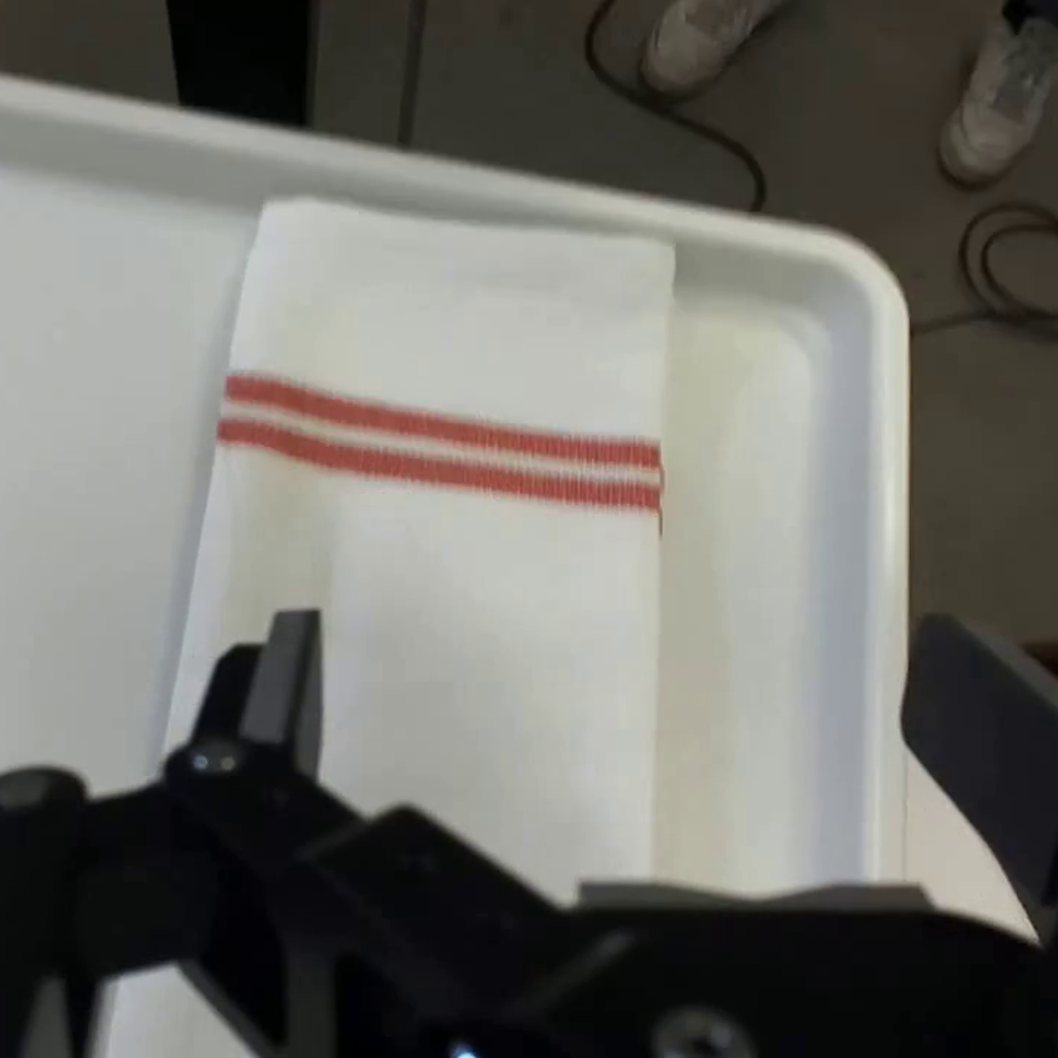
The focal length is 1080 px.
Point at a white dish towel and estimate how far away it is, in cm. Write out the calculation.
Position in the image: (435, 475)
Endpoints: (203, 524), (658, 575)
Size in the image = √((658 - 203)² + (575 - 524)²) = 458 px
Real size ≈ 13.9 cm
Distance from the camera = focal length × real size / size in the image = 1080 × 13.9 / 458 = 32.8 cm
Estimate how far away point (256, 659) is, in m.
0.145
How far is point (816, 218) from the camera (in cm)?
130.5
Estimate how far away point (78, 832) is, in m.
0.104
